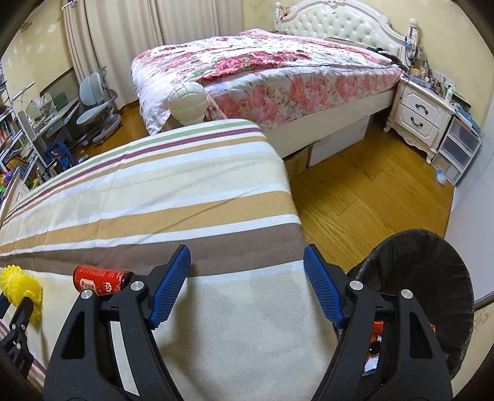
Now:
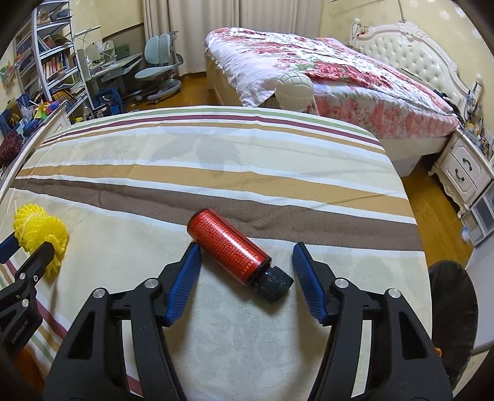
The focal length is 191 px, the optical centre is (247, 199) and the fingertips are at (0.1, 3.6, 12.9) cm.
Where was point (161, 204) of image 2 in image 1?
[58, 261]
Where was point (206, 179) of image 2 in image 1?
[78, 235]
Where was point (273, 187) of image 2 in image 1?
[113, 229]
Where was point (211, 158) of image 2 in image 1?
[84, 212]
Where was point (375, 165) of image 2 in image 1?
[234, 162]
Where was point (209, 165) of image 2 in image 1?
[81, 220]
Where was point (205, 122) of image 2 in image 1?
[88, 176]
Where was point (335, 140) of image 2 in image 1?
[193, 149]
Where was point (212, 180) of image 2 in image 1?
[81, 234]
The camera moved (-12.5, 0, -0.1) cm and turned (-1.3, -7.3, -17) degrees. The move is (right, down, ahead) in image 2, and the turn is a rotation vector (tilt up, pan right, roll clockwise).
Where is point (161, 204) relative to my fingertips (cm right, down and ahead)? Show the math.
In image 1: (58, 261)
Lens distortion: too large to triangulate
Estimated depth ≈ 14.4 cm
Right of the camera ≈ -7.0 cm
Down from the camera ≈ 0.4 cm
From the fingertips = (right, down, depth) - fingertips = (-7.0, 0.4, 14.4) - (0.1, 3.6, 12.9) = (-7.1, -3.2, 1.5) cm
Is that point where the fingertips would close? no
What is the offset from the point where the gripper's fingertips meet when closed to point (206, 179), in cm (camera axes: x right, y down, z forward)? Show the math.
In image 1: (78, 235)
Lens distortion: too large to triangulate
Estimated depth ≈ 16.0 cm
Right of the camera ≈ -3.6 cm
Down from the camera ≈ -1.7 cm
From the fingertips = (right, down, depth) - fingertips = (-3.6, -1.7, 16.0) - (0.1, 3.6, 12.9) = (-3.7, -5.3, 3.1) cm
Is that point where the fingertips would close? no
